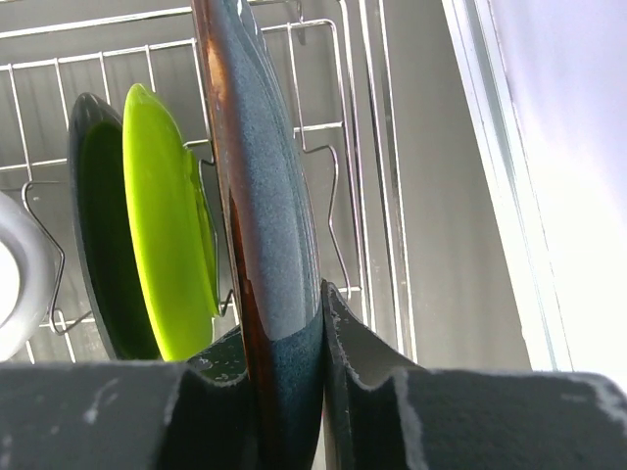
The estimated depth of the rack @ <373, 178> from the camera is 267 mm.
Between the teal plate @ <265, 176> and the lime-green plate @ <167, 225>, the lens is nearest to the teal plate.
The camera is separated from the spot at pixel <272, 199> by 75 mm.
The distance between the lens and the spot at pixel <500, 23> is 281 mm.
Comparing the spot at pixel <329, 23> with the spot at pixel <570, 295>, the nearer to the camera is the spot at pixel <329, 23>.
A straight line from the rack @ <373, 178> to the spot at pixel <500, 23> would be 153 mm long.
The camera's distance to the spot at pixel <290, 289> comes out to 77 mm.
